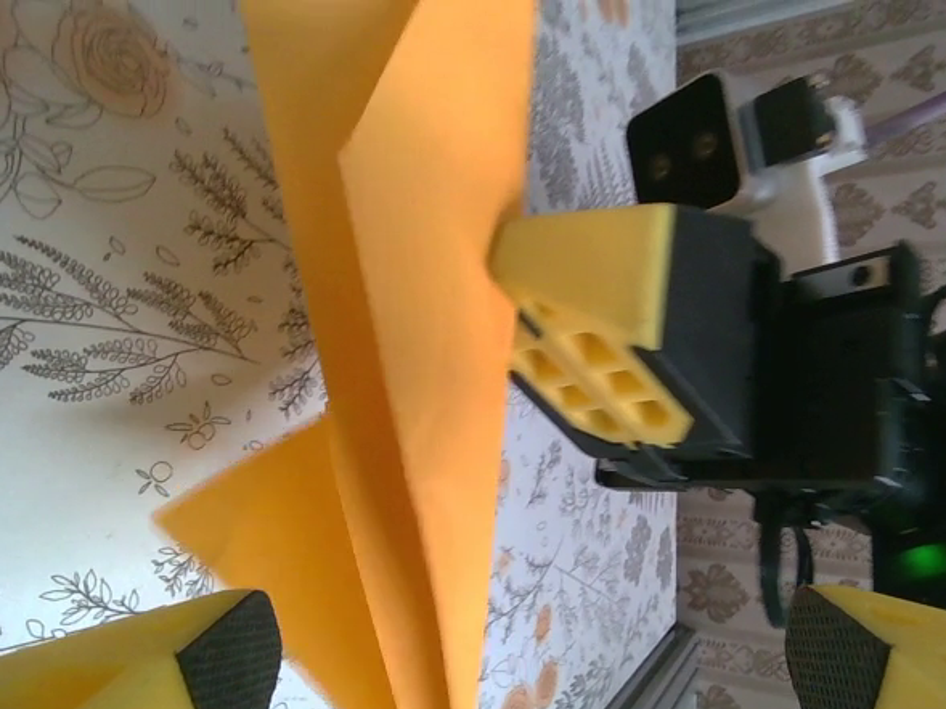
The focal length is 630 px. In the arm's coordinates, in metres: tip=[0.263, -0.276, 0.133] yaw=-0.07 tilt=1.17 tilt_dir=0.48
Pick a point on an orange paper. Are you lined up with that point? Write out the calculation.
Orange paper: at (358, 521)
Where the gripper would land, going straight down: (82, 547)
Offset right in the picture ≈ 0.002 m
Offset up in the picture ≈ 0.011 m
Picture right, in the arm's axes = (cos(yaw), sin(yaw)) = (cos(-0.07), sin(-0.07)) = (0.998, -0.070)
Picture up, in the arm's axes = (-sin(yaw), cos(yaw)) = (0.070, 0.998)
Move = offset right × picture right + offset up × picture up = 0.002 × (0.998, -0.070) + 0.011 × (0.070, 0.998) = (0.003, 0.011) m
New position = tip + move = (0.263, -0.276) + (0.003, 0.011) = (0.266, -0.265) m
Length of the move = √(0.003² + 0.011²) = 0.011 m
Lined up (within 0.02 m)? 0.011 < 0.02, so yes
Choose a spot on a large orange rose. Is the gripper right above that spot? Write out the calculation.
Large orange rose: at (105, 47)
Where the gripper would land, going straight down: (82, 547)
Offset right in the picture ≈ 0.001 m
Offset up in the picture ≈ 0.122 m
Picture right, in the arm's axes = (cos(yaw), sin(yaw)) = (cos(-0.07), sin(-0.07)) = (0.998, -0.070)
Picture up, in the arm's axes = (-sin(yaw), cos(yaw)) = (0.070, 0.998)
Move = offset right × picture right + offset up × picture up = 0.001 × (0.998, -0.070) + 0.122 × (0.070, 0.998) = (0.010, 0.122) m
New position = tip + move = (0.263, -0.276) + (0.010, 0.122) = (0.273, -0.154) m
Length of the move = √(0.010² + 0.122²) = 0.122 m
Lined up (within 0.02 m)? 0.122 ≥ 0.02, so no
